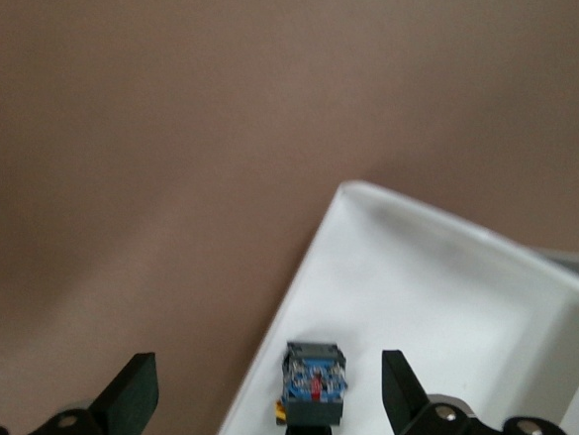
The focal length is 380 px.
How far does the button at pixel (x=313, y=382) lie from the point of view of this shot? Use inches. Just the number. 10.2
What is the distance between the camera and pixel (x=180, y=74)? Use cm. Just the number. 31.1
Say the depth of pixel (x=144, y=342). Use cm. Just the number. 31.9
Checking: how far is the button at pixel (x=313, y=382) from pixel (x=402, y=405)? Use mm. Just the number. 151
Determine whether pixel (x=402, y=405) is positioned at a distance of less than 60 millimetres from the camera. no
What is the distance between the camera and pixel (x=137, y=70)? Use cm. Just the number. 30.8
